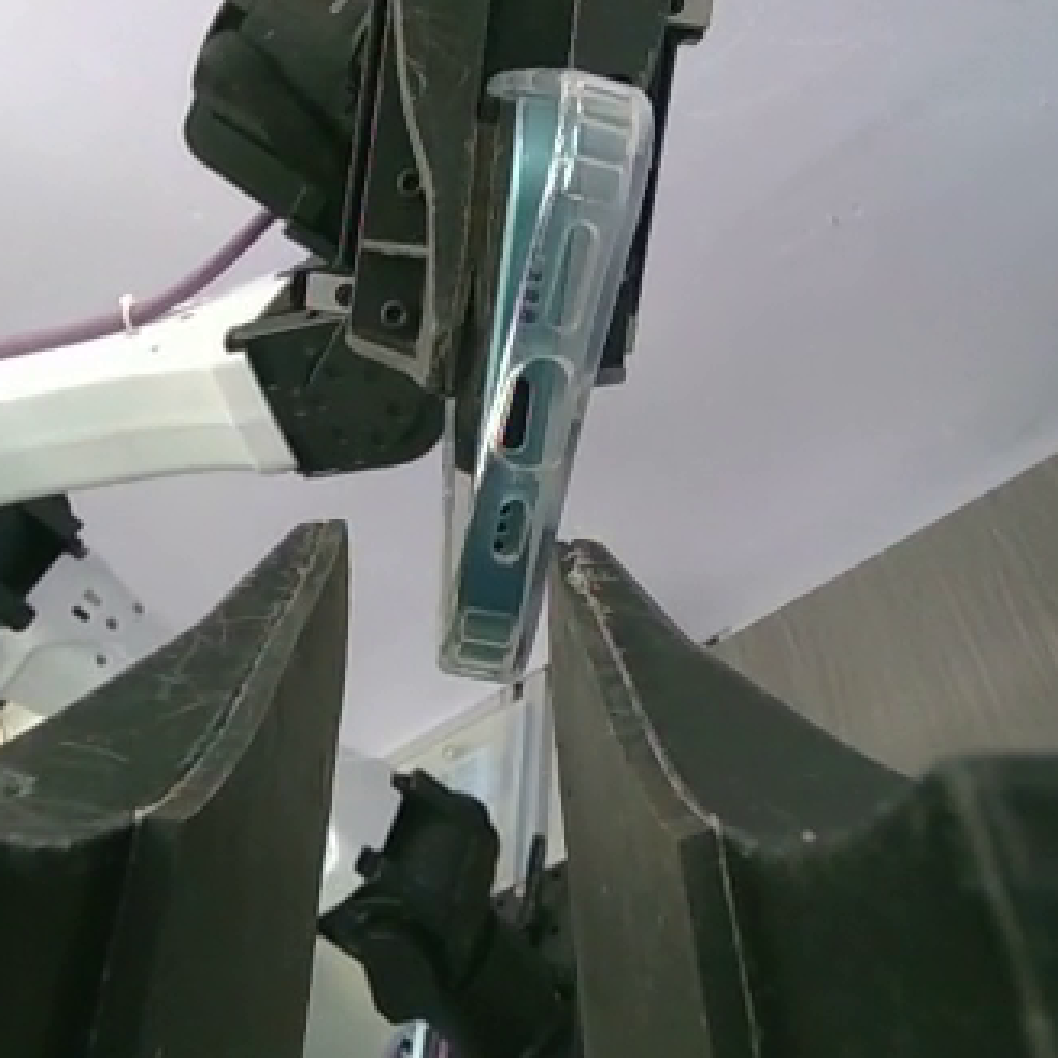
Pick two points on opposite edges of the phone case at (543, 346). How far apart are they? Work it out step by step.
Real span: about 7.0 cm
Endpoints: (504, 677), (577, 72)
Span in pixels = sqrt((577 - 504)^2 + (677 - 72)^2) = 609 px
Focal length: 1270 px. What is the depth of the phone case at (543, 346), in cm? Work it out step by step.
Distance from the camera = focal length * real span / span in pixels = 1270 * 7.0 / 609 = 14.6 cm
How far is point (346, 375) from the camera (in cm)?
40.1
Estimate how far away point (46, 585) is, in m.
0.540
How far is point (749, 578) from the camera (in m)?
0.867
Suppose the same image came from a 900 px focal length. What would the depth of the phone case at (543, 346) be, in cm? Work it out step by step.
Distance from the camera = focal length * real span / span in pixels = 900 * 7.0 / 609 = 10.3 cm
